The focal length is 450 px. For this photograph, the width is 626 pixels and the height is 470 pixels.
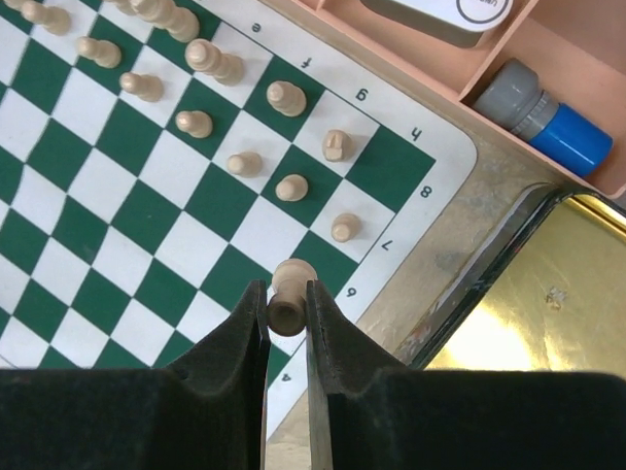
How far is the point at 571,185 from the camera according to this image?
0.209 metres

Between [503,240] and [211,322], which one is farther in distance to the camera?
[211,322]

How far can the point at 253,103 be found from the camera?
0.265m

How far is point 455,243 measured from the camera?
0.854 feet

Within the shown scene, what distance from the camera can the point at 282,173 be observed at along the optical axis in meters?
0.269

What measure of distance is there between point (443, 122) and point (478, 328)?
119 mm

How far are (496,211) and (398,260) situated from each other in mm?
60

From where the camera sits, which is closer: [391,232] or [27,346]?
[391,232]

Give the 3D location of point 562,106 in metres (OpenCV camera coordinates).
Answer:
(0.118, -0.061, 0.217)

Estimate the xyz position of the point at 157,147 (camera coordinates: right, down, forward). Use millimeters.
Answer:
(-99, -55, 279)

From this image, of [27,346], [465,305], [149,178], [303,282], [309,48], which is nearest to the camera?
[303,282]

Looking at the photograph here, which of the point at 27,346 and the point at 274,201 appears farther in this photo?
the point at 27,346

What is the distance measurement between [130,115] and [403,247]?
0.188 meters

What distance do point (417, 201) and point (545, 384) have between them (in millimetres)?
230

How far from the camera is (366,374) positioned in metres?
0.075

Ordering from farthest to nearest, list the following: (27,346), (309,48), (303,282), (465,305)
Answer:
(27,346), (309,48), (465,305), (303,282)

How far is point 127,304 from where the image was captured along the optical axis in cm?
30.2

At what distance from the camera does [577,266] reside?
24.8 cm

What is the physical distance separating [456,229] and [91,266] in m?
0.240

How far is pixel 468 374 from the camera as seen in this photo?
0.034m

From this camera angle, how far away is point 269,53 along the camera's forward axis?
25.9 centimetres

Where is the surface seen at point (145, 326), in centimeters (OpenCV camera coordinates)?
(-11.5, 6.3, 30.2)

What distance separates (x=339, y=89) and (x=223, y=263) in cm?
12.7
